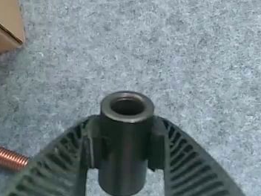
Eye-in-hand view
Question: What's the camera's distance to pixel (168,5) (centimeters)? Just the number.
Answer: 20.6

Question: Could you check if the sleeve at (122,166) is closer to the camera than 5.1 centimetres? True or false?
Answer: False.

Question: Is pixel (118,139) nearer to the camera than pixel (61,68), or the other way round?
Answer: pixel (118,139)

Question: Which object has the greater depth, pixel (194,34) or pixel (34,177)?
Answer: pixel (194,34)

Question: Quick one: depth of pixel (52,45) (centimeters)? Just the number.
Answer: 21.3

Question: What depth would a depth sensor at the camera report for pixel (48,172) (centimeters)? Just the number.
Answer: 10.0

